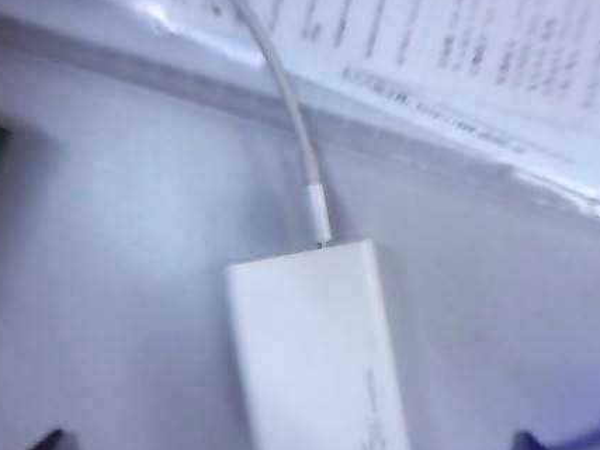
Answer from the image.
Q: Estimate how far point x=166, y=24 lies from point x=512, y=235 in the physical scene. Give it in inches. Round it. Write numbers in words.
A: Five inches
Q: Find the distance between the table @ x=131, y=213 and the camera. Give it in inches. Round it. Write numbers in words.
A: Eight inches
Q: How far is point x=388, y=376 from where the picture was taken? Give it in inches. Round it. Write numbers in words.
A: Seven inches
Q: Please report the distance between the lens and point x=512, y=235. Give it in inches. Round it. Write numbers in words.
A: Eight inches
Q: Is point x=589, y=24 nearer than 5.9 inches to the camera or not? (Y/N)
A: N
